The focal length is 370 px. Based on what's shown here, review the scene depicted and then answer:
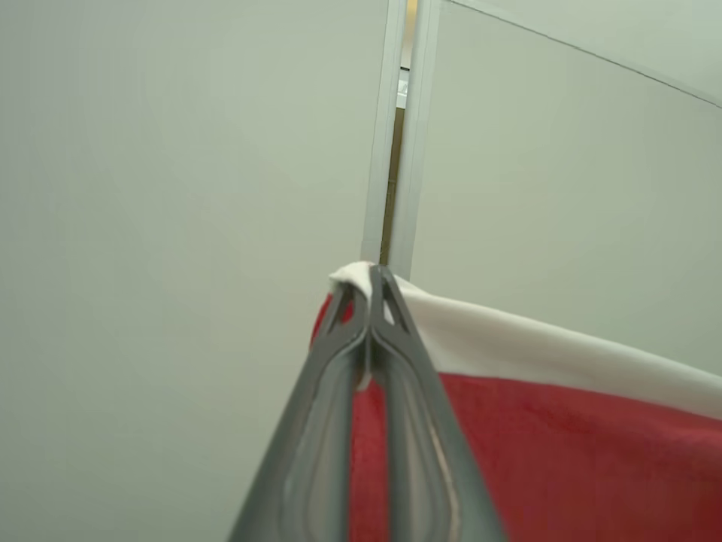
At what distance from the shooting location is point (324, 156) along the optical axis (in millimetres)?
535

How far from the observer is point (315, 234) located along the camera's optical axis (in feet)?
1.74

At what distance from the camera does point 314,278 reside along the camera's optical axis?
52.9 centimetres

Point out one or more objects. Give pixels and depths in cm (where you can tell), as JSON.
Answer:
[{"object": "garment", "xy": [588, 467]}, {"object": "white band", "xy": [588, 360]}, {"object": "pale wall", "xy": [100, 187], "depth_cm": 44.4}]

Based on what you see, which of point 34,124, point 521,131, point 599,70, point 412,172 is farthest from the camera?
point 599,70

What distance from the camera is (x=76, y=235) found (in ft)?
1.43

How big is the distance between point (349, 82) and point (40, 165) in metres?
0.43

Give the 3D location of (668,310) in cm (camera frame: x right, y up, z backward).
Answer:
(64.5, -8.3, -76.0)

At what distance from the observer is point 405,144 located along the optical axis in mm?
584

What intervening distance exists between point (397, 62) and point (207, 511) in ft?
2.35

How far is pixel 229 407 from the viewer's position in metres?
0.50

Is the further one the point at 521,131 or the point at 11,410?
the point at 521,131

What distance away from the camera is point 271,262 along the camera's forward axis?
510 millimetres

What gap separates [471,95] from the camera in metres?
0.62

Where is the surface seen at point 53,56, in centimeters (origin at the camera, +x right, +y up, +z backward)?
(-38.4, 26.7, -42.4)

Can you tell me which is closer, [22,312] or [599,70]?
[22,312]

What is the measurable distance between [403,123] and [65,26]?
47.8 cm

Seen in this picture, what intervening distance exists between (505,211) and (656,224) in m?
0.38
